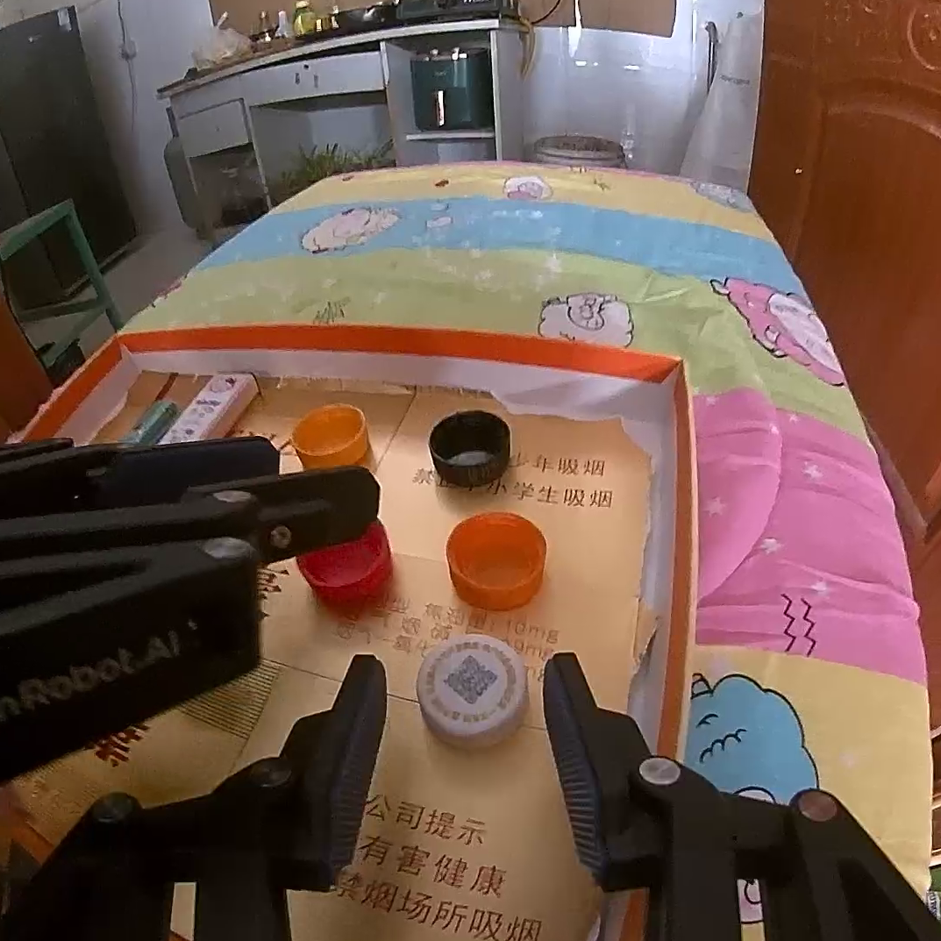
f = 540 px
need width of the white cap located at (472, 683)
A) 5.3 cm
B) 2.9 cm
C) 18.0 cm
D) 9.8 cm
B) 2.9 cm
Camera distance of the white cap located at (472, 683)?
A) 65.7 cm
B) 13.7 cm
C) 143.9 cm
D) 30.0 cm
B) 13.7 cm
